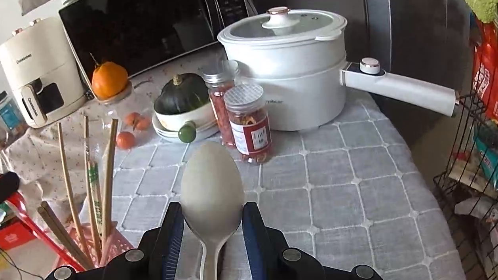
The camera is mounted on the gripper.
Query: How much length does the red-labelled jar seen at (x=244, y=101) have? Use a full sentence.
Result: In the real world, the longest dimension of the red-labelled jar seen at (x=244, y=101) is about 12.3 centimeters.
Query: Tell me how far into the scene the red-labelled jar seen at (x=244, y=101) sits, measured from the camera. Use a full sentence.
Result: The photo places the red-labelled jar seen at (x=244, y=101) at a depth of 32.3 centimeters.
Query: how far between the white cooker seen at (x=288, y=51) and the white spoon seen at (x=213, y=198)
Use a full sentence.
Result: The white spoon seen at (x=213, y=198) lies at a distance from the white cooker seen at (x=288, y=51) of about 27.0 centimeters.
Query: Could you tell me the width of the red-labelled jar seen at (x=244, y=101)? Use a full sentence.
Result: The span of the red-labelled jar seen at (x=244, y=101) from edge to edge is 5.5 centimeters.
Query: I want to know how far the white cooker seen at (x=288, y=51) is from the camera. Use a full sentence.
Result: The distance from the camera to the white cooker seen at (x=288, y=51) is 31.3 centimeters.
